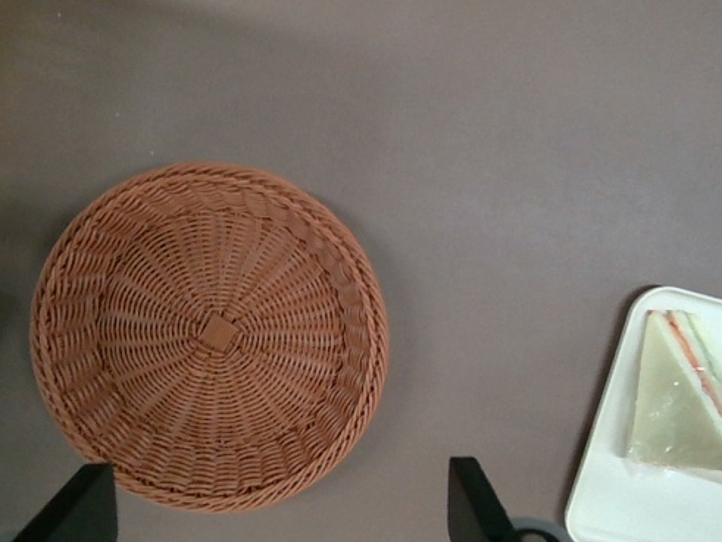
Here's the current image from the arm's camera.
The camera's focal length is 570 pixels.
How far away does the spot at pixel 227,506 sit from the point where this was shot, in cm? 48.3 centimeters
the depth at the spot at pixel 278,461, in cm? 50.5 centimeters
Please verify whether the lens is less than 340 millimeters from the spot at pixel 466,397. No
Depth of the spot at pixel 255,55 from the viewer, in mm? 498 millimeters
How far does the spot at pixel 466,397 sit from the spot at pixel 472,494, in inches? 16.7 inches
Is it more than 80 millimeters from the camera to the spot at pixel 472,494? Yes
